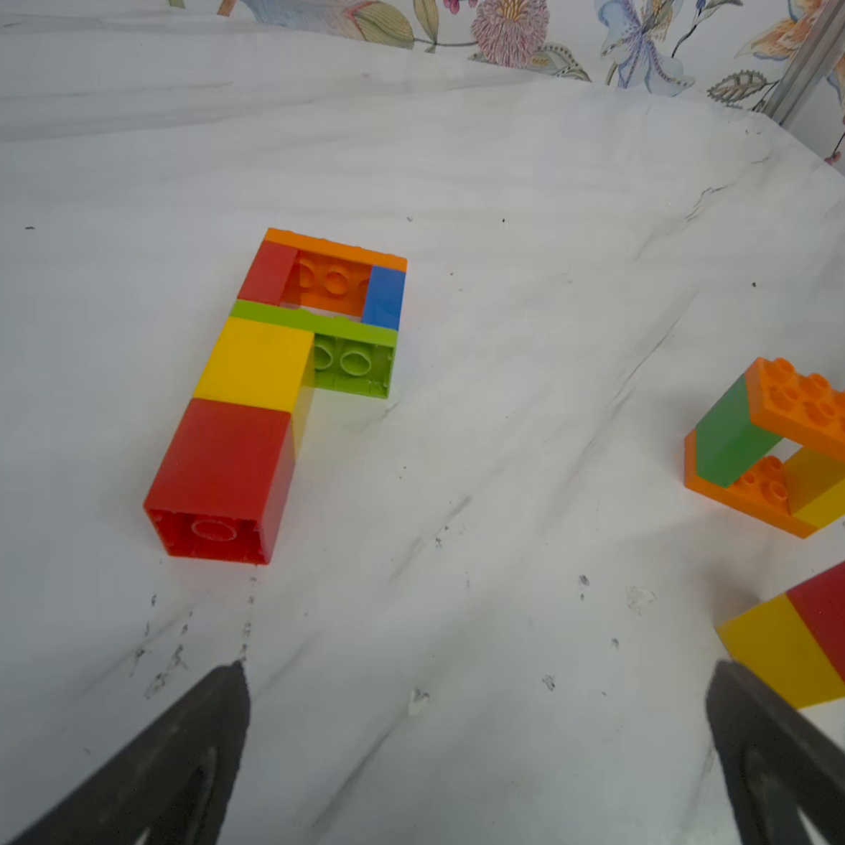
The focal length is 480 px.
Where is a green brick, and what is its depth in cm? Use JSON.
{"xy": [733, 444], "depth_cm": 20.4}
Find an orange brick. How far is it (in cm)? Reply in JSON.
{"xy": [828, 420], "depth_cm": 18.7}
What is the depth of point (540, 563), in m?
0.189
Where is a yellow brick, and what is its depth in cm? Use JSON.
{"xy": [767, 638], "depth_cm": 17.1}
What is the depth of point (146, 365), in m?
0.196
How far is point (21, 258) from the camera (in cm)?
21.1
